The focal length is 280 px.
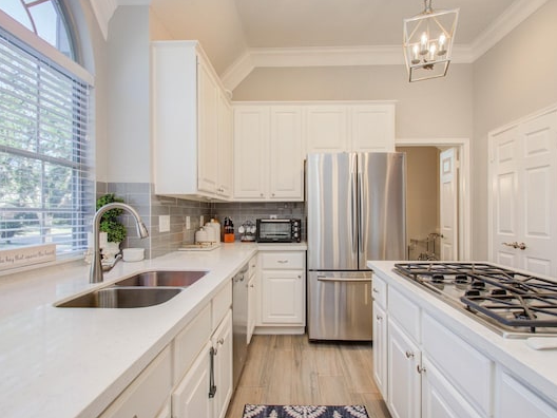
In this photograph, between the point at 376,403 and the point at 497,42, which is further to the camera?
the point at 497,42

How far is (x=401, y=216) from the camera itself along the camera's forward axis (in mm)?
2444

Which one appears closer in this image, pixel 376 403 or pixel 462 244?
pixel 376 403

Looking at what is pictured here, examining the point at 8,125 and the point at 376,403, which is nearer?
the point at 8,125

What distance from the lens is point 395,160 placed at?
2.46 meters

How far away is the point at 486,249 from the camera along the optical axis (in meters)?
2.82

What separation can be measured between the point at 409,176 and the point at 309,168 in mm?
3131

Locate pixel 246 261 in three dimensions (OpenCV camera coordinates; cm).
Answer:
(-23, 37, 199)

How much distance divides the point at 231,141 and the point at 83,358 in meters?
2.56

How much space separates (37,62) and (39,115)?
10.6 inches

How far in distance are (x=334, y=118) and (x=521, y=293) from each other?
232 cm

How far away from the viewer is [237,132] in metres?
2.96

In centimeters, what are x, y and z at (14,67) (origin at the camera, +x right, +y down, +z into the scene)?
(-125, -67, 133)

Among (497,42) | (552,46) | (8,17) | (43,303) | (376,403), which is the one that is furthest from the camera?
(497,42)

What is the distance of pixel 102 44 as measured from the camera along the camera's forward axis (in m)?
1.88

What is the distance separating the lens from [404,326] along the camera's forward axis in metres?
1.30

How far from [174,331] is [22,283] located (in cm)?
94

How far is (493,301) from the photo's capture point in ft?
2.92

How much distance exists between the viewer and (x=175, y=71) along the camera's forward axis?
76.0 inches

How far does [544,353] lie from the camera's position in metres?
0.62

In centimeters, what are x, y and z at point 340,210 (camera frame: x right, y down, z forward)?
(56, 1, 248)

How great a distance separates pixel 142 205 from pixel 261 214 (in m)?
1.53

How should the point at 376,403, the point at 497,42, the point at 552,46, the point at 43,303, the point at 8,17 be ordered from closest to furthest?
the point at 43,303
the point at 8,17
the point at 376,403
the point at 552,46
the point at 497,42
